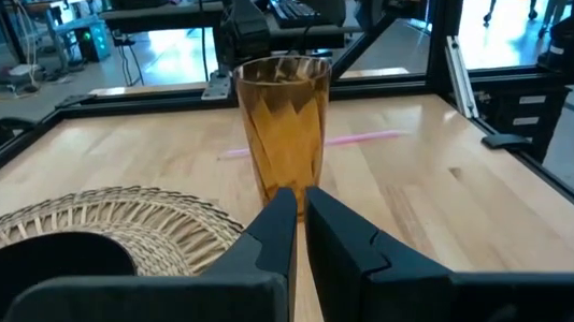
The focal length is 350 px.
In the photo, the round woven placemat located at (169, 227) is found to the left of the gripper.
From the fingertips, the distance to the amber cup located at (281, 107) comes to 0.196 meters.
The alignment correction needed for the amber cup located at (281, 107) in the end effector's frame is 0.004 meters right and 0.023 meters down.
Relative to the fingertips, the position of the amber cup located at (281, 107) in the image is higher.
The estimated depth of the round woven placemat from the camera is 0.367 meters.
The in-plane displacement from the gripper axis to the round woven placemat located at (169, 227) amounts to 0.111 meters left and 0.159 meters down.
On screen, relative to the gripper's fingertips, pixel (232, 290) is lower.
